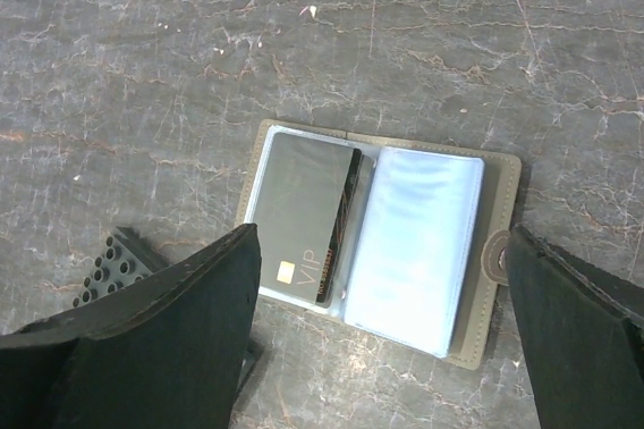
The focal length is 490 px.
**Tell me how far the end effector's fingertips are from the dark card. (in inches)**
5.1 inches.

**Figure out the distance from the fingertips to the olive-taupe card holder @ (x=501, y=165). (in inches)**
4.7 inches.

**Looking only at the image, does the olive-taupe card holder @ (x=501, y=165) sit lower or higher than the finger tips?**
Higher.

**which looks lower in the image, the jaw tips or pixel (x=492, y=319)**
Pixel (x=492, y=319).

